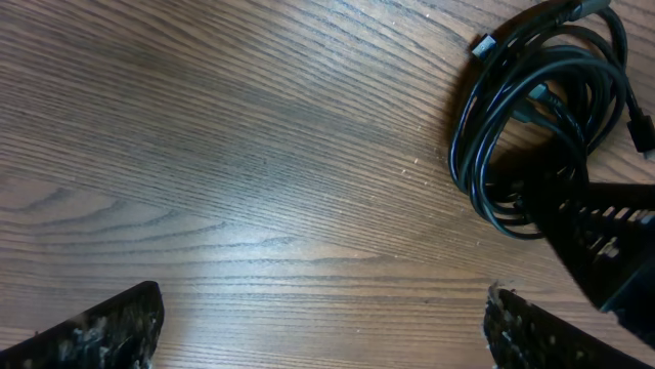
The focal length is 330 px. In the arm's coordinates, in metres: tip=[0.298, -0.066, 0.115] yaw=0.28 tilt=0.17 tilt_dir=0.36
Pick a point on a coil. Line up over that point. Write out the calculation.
Coil: at (532, 113)
Going straight down, the gripper lands at: (292, 153)
Error right in the image ≈ 0.148 m
Error up in the image ≈ 0.026 m
Image right, in the arm's axes = (cos(yaw), sin(yaw)) = (cos(0.28), sin(0.28)) = (0.961, 0.276)
Image up, in the arm's axes = (-sin(yaw), cos(yaw)) = (-0.276, 0.961)
Move = error right · image right + error up · image up = 0.148 · (0.961, 0.276) + 0.026 · (-0.276, 0.961) = (0.135, 0.066) m
Goal = tip + move = (0.298, -0.066) + (0.135, 0.066) = (0.433, 0.000) m
Length of the move = √(0.135² + 0.066²) = 0.150 m
Lined up already (within 0.02 m)? 0.150 ≥ 0.02, so no
